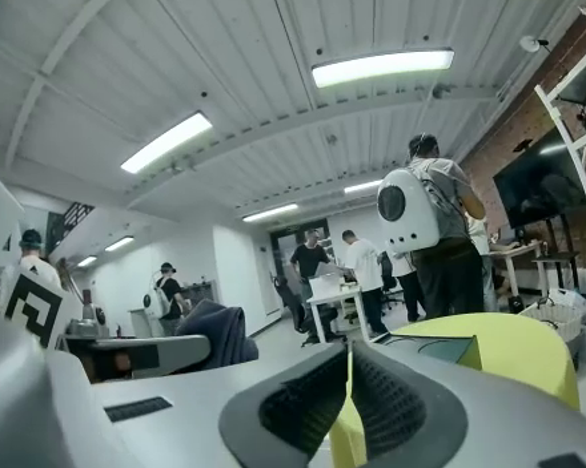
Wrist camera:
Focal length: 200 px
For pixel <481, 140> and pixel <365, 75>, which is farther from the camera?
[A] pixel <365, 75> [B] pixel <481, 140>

B

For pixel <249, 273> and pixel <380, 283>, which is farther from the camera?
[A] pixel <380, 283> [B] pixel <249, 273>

B

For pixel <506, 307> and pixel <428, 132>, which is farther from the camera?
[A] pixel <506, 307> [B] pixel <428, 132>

B

